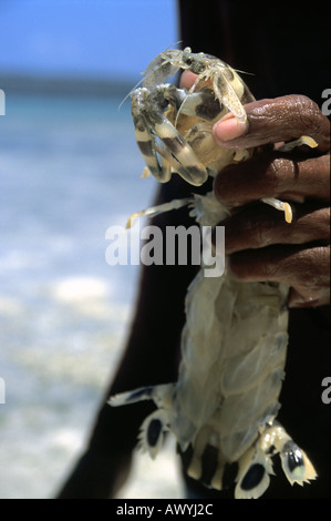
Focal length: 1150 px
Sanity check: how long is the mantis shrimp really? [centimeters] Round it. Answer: approx. 19 cm
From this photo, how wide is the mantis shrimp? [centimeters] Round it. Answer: approx. 4 cm
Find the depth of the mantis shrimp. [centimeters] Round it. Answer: approx. 48 cm
